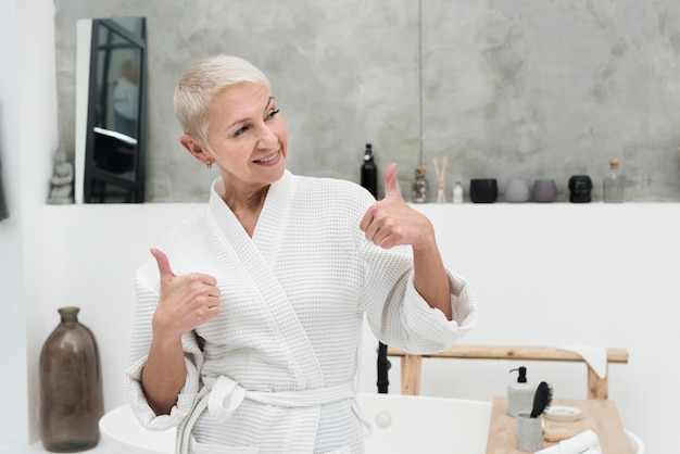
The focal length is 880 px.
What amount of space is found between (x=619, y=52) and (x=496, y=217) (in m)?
0.88

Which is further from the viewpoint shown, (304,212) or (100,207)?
(100,207)

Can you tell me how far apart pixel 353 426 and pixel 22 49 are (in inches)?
121

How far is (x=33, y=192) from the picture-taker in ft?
13.6

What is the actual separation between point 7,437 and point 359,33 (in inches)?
98.6

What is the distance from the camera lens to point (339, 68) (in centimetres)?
403

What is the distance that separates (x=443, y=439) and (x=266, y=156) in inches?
79.3

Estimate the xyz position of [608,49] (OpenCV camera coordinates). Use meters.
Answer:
(1.15, -0.76, 3.76)

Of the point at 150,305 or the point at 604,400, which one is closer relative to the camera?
the point at 150,305

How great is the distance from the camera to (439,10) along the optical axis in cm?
389

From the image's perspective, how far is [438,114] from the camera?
12.9ft

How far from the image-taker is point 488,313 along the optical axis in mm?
3752

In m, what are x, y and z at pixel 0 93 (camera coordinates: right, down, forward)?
(-1.55, -0.61, 4.02)

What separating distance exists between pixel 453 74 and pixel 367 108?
41 cm

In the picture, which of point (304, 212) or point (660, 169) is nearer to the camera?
point (304, 212)

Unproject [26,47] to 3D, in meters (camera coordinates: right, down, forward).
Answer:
(-1.46, -0.84, 4.09)

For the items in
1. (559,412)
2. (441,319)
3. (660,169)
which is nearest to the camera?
(441,319)

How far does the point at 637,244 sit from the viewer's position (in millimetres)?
3600

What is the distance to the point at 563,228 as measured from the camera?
367 cm

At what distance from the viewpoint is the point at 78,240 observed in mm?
4246

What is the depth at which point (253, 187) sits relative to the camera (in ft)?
5.54

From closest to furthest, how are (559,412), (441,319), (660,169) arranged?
(441,319), (559,412), (660,169)

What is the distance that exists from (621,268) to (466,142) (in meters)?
0.86
